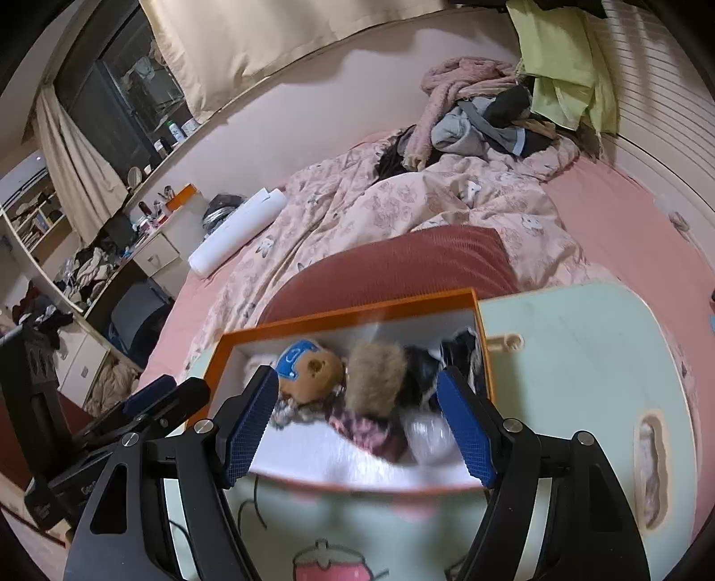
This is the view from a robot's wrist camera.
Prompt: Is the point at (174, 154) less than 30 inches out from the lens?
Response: nope

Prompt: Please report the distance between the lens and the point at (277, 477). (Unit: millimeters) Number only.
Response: 199

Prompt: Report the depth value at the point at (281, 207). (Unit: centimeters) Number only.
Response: 110

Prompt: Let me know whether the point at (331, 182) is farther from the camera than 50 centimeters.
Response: yep

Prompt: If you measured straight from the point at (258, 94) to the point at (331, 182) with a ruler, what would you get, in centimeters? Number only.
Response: 64

